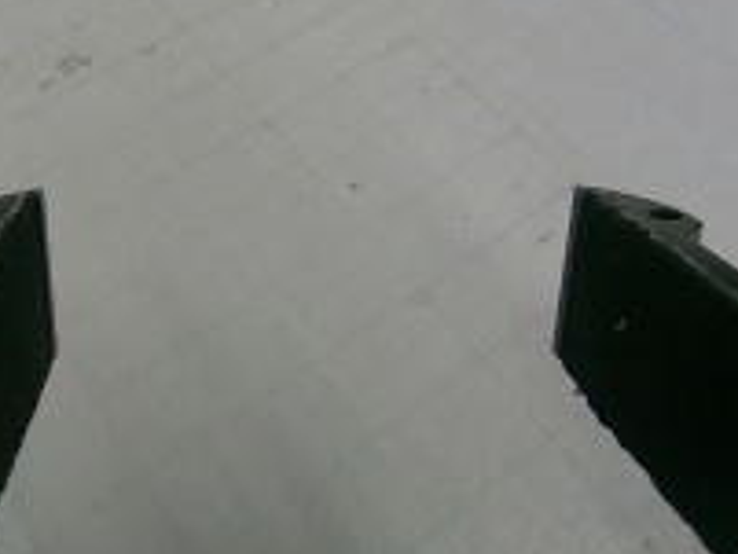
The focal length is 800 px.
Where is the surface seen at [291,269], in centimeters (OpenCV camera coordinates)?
(-1.8, -0.2, 17.9)

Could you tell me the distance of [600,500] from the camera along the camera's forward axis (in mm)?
163

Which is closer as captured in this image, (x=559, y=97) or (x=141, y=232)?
(x=141, y=232)

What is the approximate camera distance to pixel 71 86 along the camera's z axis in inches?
7.77

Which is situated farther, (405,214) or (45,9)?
(45,9)

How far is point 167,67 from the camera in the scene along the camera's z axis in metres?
0.203

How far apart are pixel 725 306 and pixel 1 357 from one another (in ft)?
0.240

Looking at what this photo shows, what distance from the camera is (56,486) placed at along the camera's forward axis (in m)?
0.152

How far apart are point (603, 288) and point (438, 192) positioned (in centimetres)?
9.0

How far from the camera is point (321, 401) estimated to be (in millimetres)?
166

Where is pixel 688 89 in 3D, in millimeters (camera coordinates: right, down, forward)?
(78, -47, 213)

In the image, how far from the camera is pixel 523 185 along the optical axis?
19.5 centimetres

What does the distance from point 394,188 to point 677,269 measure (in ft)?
0.351

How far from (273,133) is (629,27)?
10.0 cm

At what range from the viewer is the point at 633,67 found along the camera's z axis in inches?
8.48

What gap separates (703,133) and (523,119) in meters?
0.042

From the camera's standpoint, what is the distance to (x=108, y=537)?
14.9cm

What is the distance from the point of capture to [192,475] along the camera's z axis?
0.512ft

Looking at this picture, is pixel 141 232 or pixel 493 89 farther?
pixel 493 89

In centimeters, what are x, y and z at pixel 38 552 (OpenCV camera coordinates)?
(-6.2, 5.2, 14.6)

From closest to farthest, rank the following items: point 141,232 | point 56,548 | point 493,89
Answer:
point 56,548 < point 141,232 < point 493,89

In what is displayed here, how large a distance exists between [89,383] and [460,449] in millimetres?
76

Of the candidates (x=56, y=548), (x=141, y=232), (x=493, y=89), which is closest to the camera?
(x=56, y=548)
